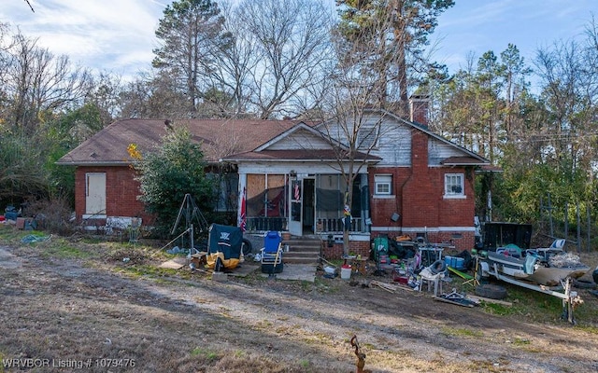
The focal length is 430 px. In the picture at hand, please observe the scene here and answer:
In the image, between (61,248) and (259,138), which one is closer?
(61,248)

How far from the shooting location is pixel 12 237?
1572cm

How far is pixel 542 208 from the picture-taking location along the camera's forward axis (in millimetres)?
19797

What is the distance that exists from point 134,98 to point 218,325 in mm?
29807

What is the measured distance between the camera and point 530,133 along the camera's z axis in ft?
94.1

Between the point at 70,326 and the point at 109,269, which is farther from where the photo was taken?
the point at 109,269

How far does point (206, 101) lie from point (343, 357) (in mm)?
27272

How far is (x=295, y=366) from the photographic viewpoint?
550cm

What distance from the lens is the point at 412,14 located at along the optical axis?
21.2 metres

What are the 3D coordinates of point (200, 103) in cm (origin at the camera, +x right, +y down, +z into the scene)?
(-726, -616, 3184)

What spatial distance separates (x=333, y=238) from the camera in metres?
15.7

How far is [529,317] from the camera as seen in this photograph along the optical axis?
35.2 ft

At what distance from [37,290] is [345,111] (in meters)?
10.1

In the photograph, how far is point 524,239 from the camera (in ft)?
57.1

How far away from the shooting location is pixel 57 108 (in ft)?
107

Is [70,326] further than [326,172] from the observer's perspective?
No

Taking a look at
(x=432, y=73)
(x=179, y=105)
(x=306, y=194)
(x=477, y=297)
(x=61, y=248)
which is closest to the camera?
(x=477, y=297)

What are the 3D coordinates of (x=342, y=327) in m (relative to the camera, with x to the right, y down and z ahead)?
(0.83, 2.69, 8.23)

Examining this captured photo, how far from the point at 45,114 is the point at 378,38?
86.6 ft

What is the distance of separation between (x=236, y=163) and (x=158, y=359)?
11.2 m

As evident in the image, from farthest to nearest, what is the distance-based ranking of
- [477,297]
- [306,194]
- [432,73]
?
[432,73] > [306,194] > [477,297]

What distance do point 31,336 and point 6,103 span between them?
27795mm

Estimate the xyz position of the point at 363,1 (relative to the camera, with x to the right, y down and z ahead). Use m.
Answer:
(3.05, -8.83, 20.58)
